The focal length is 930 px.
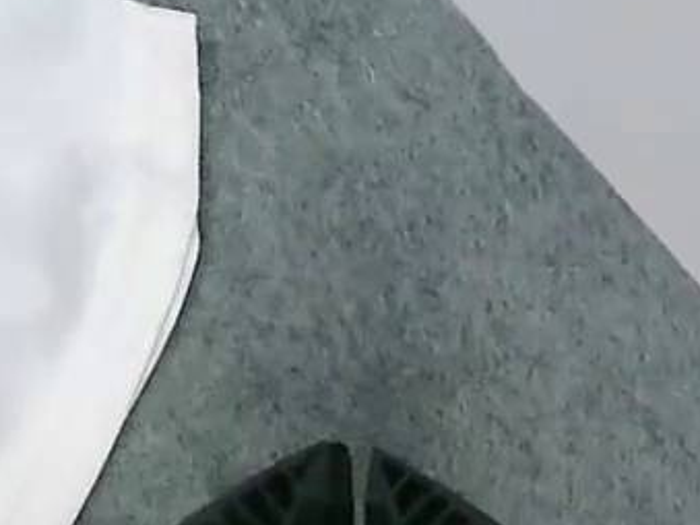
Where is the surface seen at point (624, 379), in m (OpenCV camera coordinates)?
(0.096, 0.041, 0.320)

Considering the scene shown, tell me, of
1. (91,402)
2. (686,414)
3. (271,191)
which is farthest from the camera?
(686,414)

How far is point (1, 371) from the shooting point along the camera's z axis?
0.692ft

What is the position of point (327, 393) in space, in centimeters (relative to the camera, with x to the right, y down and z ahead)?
(-0.6, 3.6, 25.4)

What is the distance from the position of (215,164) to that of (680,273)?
192 millimetres

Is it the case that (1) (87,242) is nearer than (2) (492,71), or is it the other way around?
(1) (87,242)

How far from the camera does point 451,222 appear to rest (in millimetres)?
291

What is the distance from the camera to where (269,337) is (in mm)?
248

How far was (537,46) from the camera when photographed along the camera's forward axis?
1.013 ft

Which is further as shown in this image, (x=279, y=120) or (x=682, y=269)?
(x=682, y=269)

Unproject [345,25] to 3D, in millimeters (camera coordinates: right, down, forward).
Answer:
(-1, -71, 283)

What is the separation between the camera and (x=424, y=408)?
10.68 inches

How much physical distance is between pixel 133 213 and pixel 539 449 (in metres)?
0.146

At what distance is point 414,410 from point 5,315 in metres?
0.115

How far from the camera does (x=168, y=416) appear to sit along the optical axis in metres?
0.229

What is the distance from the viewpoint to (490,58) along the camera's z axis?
12.37 inches

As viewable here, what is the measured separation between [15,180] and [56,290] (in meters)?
0.027

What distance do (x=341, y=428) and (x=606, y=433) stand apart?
4.18 inches

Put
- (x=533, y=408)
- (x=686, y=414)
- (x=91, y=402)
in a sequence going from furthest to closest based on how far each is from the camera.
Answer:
(x=686, y=414), (x=533, y=408), (x=91, y=402)

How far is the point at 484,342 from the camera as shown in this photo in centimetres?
28.9

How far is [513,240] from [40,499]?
16.6cm

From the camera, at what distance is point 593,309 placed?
319mm

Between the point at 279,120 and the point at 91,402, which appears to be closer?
the point at 91,402
